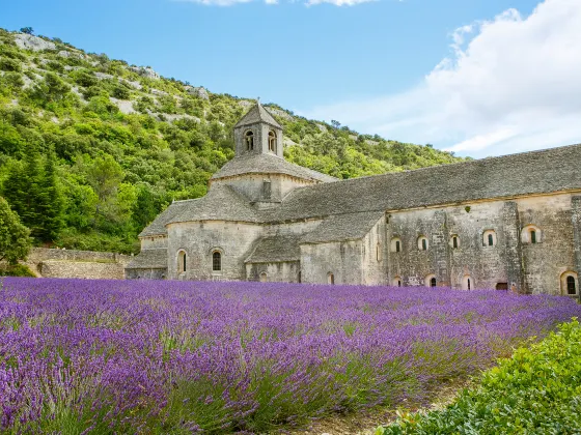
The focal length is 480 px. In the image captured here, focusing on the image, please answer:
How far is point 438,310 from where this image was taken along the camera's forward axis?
12.2m

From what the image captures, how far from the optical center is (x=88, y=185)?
56.8 meters

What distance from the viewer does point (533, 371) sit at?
590 cm

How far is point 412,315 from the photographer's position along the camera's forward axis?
34.8ft

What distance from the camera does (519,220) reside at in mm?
26642

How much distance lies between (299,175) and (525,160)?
1685 centimetres

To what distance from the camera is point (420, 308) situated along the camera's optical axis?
12.3 m

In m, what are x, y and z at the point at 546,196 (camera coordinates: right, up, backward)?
(13.63, 1.13, -25.96)

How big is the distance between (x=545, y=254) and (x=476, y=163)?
7743 millimetres

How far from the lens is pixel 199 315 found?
8192mm

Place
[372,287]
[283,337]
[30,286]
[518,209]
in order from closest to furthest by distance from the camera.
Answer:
[283,337] < [30,286] < [372,287] < [518,209]

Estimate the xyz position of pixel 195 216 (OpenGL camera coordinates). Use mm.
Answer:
(-6520, 36, -32979)

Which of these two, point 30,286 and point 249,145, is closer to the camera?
point 30,286

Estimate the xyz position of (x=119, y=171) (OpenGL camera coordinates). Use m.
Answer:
(-21.94, 5.93, -61.57)

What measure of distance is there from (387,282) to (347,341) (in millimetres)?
24788

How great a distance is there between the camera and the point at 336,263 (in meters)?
29.2

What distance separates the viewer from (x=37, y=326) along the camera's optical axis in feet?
17.8

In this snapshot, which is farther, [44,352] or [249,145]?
[249,145]

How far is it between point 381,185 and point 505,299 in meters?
17.6

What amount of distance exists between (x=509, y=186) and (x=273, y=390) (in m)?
25.9

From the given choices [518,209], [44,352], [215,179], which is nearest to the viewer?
[44,352]

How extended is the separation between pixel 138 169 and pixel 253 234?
4187 centimetres
